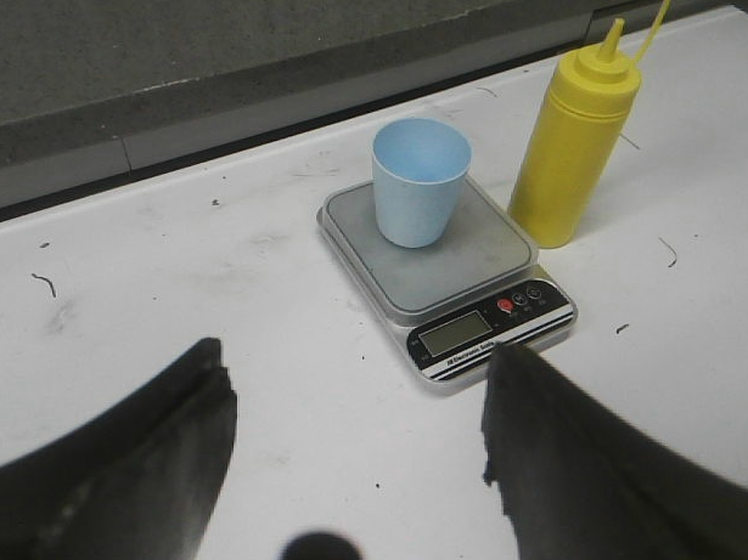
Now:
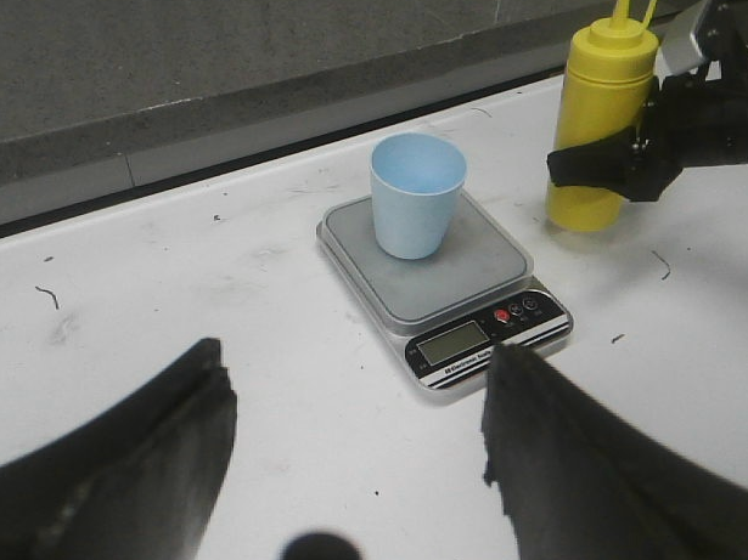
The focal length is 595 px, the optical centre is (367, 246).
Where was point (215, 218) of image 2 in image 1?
[214, 202]
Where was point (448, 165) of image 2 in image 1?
[452, 152]
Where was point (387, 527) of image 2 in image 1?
[388, 521]
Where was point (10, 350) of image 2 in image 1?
[7, 339]
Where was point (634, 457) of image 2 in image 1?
on the gripper
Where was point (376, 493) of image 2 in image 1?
[377, 486]
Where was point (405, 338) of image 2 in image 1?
[407, 328]
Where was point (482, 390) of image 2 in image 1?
[484, 382]
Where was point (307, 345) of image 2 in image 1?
[307, 335]
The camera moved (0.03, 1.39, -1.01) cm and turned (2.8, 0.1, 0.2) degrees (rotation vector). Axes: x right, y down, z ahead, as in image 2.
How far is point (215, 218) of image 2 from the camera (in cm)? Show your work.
Same point in image 1: (214, 202)
Lens distortion: small
Without the rotation = (214, 202) rotated by (-2.8, -0.1, -0.2) degrees = (213, 232)
Parallax in y = 232 − 218 = 14 px
Pixels from centre = 232 − 246 = -14 px
Depth = (focal length × move down − pixels from centre × move ahead) / parallax = (595 × 1.39 − (-14) × (-1.01)) / 14 = (827.05 − 14.14) / 14 = 812.91 / 14 = 58.1 cm
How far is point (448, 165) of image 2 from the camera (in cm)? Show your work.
Same point in image 1: (452, 152)
Lens distortion: small
Without the rotation = (452, 152) rotated by (-2.8, -0.1, -0.2) degrees = (450, 181)
Parallax in y = 181 − 165 = 16 px
Pixels from centre = 181 − 246 = -65 px
Depth = (focal length × move down − pixels from centre × move ahead) / parallax = (595 × 1.39 − (-65) × (-1.01)) / 16 = (827.05 − 65.65) / 16 = 761.4 / 16 = 47.6 cm
